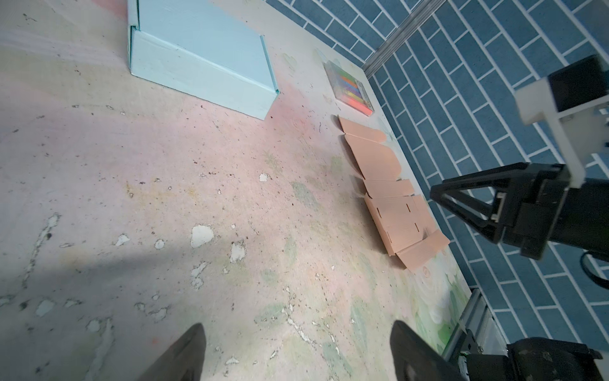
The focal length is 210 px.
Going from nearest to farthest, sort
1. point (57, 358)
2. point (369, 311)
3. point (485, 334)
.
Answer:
point (57, 358)
point (369, 311)
point (485, 334)

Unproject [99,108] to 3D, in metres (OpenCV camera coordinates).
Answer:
(-0.165, -0.078, 0.179)

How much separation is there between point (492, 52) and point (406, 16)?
10.44 inches

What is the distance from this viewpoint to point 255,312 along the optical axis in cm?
19.4

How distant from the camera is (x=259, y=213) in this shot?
238 mm

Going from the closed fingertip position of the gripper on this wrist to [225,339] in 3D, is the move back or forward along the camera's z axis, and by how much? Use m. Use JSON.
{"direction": "forward", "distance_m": 0.077}

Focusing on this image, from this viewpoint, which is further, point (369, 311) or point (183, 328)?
point (369, 311)

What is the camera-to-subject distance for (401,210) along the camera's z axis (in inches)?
18.87

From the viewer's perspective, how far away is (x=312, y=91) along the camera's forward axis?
434mm

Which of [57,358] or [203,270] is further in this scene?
[203,270]

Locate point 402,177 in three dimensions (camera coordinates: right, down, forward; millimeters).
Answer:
(289, -77, 577)

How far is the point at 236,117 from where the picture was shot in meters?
0.273

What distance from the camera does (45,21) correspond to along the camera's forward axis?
0.181 metres

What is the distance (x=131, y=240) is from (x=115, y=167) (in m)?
0.058

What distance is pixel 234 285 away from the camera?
0.191 m

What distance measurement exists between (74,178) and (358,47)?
0.807 metres

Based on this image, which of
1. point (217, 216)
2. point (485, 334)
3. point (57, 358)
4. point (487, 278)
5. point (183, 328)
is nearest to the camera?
point (57, 358)

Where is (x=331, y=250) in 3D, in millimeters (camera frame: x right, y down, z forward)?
(47, 54, 287)

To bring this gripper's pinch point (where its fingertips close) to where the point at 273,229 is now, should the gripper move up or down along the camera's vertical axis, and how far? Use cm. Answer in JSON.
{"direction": "up", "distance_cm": 2.8}

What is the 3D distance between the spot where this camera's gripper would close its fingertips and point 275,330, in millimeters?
120

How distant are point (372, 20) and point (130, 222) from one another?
78.5 centimetres

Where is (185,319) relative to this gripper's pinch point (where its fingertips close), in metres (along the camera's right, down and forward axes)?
(-0.082, 0.027, 0.066)

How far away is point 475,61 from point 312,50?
44.4 centimetres

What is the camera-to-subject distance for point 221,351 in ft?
0.544

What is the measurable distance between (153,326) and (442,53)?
86.9 centimetres

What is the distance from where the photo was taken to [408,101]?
701 millimetres

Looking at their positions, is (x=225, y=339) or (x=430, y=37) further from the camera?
(x=430, y=37)
